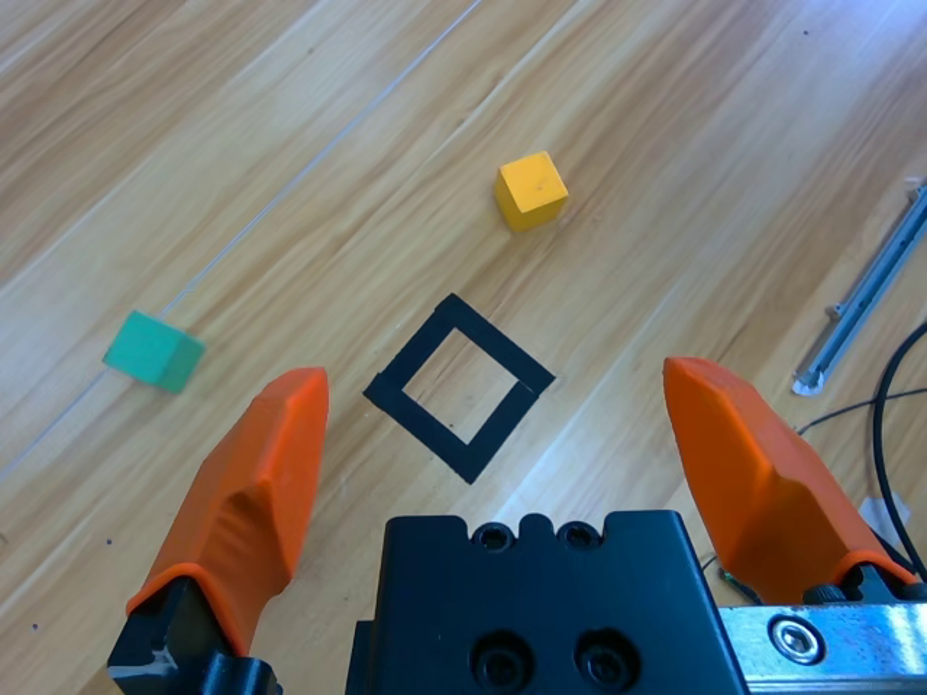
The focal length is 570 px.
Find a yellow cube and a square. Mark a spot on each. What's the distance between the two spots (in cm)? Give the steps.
Yellow cube: at (530, 190), depth ≈ 41.9 cm
Square: at (430, 430), depth ≈ 41.6 cm
Difference in the image plane ≈ 19.1 cm
Depth difference = 41.9 - 41.6 = 0.3 cm
Distance = √(difference in the image plane² + depth difference²) = √(19.1² + 0.3²) = 19.1 cm
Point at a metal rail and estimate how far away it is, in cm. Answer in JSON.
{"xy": [868, 297], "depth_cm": 44.3}
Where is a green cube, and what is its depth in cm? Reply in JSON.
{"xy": [152, 352], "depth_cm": 37.7}
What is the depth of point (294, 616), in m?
0.385
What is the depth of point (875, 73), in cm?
50.3
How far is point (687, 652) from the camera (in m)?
0.063
